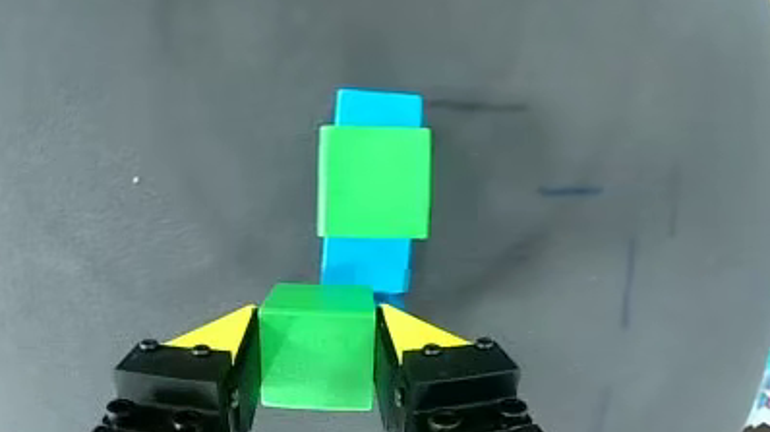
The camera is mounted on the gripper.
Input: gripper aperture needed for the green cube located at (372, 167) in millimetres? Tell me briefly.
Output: Looks like 30 millimetres.
